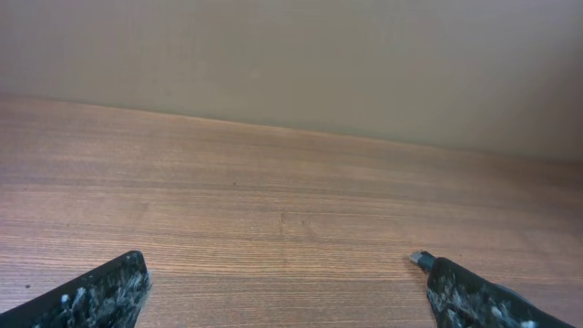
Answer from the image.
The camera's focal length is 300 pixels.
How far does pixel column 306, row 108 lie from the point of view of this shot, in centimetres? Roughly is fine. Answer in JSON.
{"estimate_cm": 63}
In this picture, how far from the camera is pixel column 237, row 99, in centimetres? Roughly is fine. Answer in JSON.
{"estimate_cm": 60}
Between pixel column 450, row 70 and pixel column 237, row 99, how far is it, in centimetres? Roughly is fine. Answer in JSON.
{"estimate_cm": 45}
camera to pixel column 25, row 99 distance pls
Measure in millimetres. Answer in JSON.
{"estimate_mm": 523}
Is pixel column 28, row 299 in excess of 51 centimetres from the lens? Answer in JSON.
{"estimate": false}
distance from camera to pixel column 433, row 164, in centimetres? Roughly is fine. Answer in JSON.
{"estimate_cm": 61}
